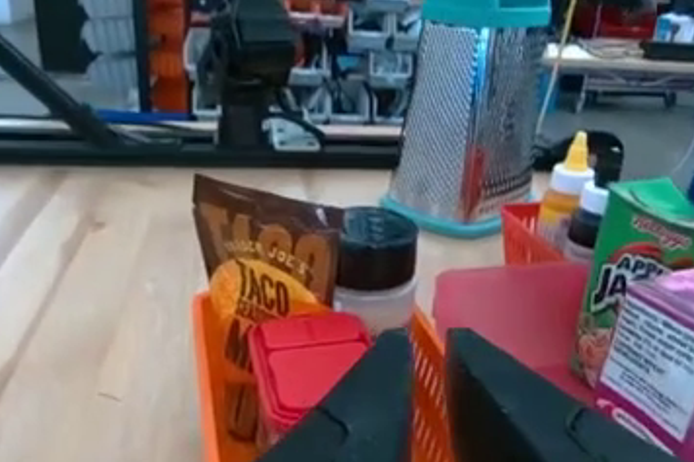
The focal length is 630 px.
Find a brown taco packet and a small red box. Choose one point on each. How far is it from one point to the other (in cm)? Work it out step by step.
Brown taco packet: pixel (268, 234), depth ≈ 27.6 cm
Small red box: pixel (307, 347), depth ≈ 24.4 cm
Offset across the image ≈ 4.8 cm
Depth offset = 27.6 − 24.4 = 3.2 cm
Distance = √(offset across the image² + depth offset²) = √(4.8² + 3.2²) = 5.8 cm
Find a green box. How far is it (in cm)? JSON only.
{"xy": [661, 238], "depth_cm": 31.5}
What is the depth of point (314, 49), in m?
2.279
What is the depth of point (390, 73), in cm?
221.3
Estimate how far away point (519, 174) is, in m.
0.588
